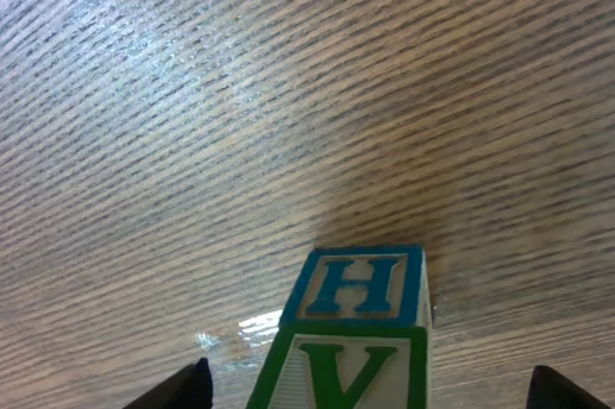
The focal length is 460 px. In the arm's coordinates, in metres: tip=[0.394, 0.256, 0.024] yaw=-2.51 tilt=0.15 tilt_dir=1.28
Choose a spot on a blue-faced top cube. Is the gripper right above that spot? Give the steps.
Blue-faced top cube: at (362, 286)
Where the gripper would land: (383, 287)
Gap right in the picture: about -0.002 m
Gap up in the picture: about 0.015 m
Picture right, in the arm's axes = (cos(yaw), sin(yaw)) = (cos(-2.51), sin(-2.51)) = (-0.807, -0.590)
Picture up, in the arm's axes = (-sin(yaw), cos(yaw)) = (0.590, -0.807)
Move = gap right * picture right + gap up * picture up = -0.002 * (-0.807, -0.590) + 0.015 * (0.590, -0.807) = (0.010, -0.011) m
New position = tip + move = (0.394, 0.256) + (0.010, -0.011) = (0.404, 0.245) m
Distance to move = sqrt(0.010^2 + (-0.011)^2) = 0.015 m
Lined up (within 0.02 m)? 0.015 < 0.02, so yes
